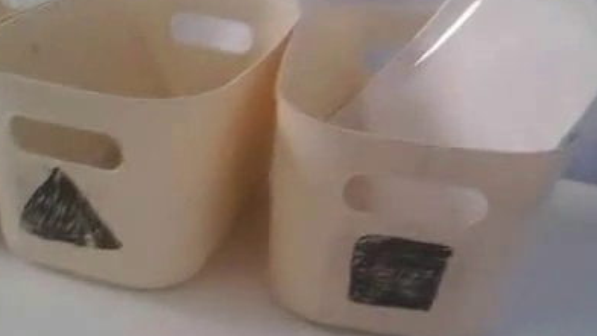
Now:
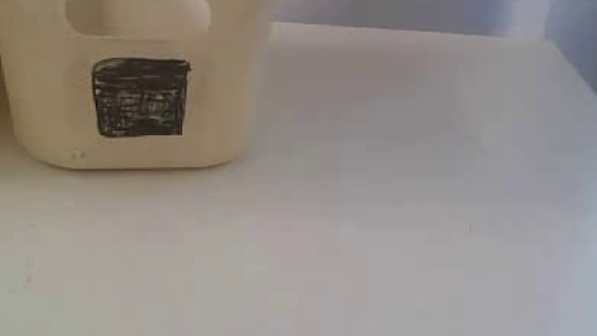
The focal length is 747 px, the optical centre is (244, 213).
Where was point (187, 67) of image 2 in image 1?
[449, 252]
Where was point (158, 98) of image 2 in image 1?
[413, 275]
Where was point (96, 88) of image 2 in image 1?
[355, 259]
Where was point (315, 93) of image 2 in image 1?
[567, 275]
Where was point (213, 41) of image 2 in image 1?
[481, 234]
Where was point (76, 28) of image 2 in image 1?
[349, 202]
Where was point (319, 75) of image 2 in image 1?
[573, 253]
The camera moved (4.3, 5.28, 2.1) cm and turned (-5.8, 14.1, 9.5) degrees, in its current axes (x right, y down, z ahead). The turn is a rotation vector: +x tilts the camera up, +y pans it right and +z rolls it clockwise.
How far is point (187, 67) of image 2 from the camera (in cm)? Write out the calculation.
Match in image 1: (449, 252)
Lens distortion: small
Without the rotation = (449, 252) rotated by (5.8, -14.1, -9.5) degrees = (258, 158)
Disparity in y = 158 - 67 = 91 px
Pixels from centre = 158 - 213 = -55 px
Depth = (focal length * move down - pixels from centre * move ahead) / disparity = (747 * 5.28 - (-55) * 2.1) / 91 = (3944.16 - (-115.5)) / 91 = 4059.66 / 91 = 44.6 cm
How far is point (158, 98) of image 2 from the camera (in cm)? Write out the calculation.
Match in image 1: (413, 275)
Lens distortion: small
Without the rotation = (413, 275) rotated by (5.8, -14.1, -9.5) degrees = (228, 186)
Disparity in y = 186 - 98 = 88 px
Pixels from centre = 186 - 213 = -27 px
Depth = (focal length * move down - pixels from centre * move ahead) / disparity = (747 * 5.28 - (-27) * 2.1) / 88 = (3944.16 - (-56.7)) / 88 = 4000.86 / 88 = 45.5 cm
